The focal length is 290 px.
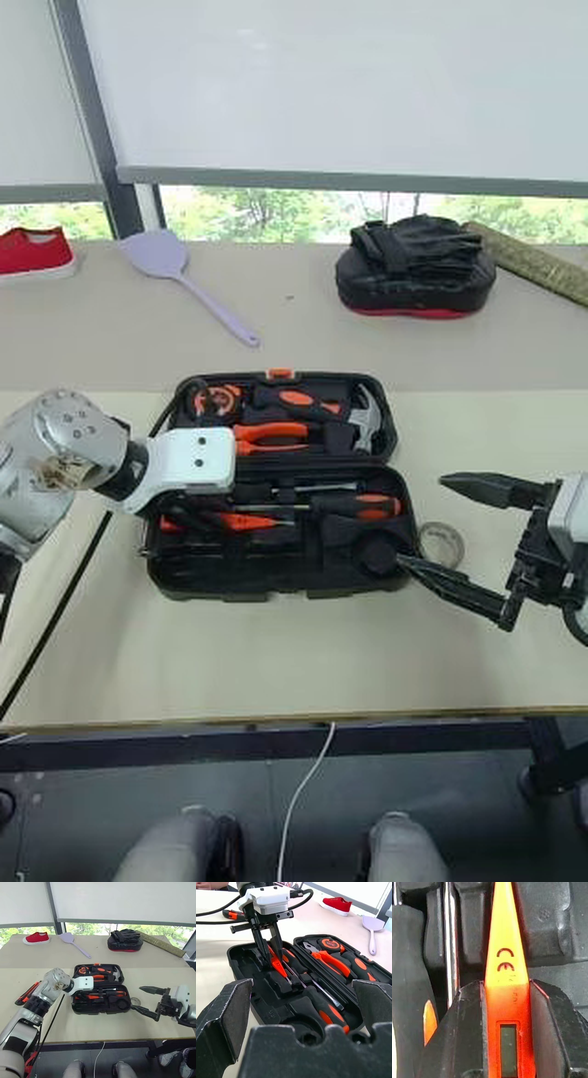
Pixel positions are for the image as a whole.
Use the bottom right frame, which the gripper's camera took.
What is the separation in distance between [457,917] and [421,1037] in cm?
4.7

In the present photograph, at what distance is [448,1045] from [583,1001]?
63mm

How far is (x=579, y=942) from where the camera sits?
112 millimetres

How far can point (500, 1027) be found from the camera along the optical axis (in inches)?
3.69

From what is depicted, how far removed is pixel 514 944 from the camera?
9.9 cm

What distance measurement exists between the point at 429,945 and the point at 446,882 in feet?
0.083

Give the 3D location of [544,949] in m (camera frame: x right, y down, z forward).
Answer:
(0.019, -0.011, 0.102)

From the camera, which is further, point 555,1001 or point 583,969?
point 583,969

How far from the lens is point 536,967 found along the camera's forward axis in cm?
11.4

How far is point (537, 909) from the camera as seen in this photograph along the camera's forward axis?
100mm

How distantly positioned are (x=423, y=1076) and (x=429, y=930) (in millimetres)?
63

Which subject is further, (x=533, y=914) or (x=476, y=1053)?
(x=533, y=914)

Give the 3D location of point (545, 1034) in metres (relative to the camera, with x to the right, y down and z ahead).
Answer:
(0.015, 0.015, 0.078)

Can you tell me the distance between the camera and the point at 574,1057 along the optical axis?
0.209ft

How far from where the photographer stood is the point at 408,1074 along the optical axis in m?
0.100

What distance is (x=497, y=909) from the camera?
0.101 m
